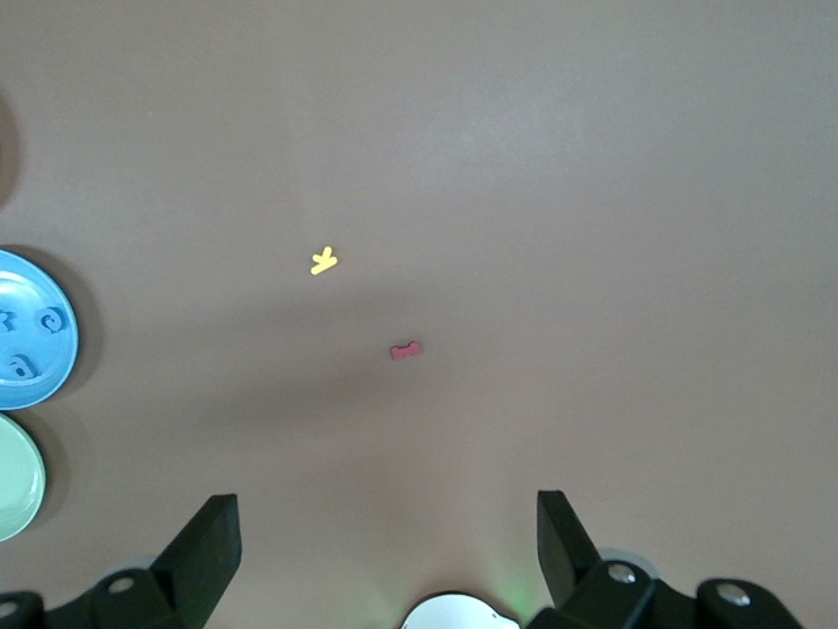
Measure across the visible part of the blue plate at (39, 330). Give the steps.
Real size ≈ 16.5 cm
Opposite edges: (39, 267), (39, 402)
Size in pixels = 402 − 267 = 135 px
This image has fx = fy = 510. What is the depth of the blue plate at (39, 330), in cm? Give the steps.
Depth = focal length × real size ÷ size in pixels = 510 × 16.5 ÷ 135 = 62.3 cm
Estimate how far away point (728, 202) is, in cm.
58.8
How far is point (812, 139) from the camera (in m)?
0.573
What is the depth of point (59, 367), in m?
0.618
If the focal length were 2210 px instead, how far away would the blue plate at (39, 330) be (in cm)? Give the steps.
Depth = focal length × real size ÷ size in pixels = 2210 × 16.5 ÷ 135 = 270.1 cm
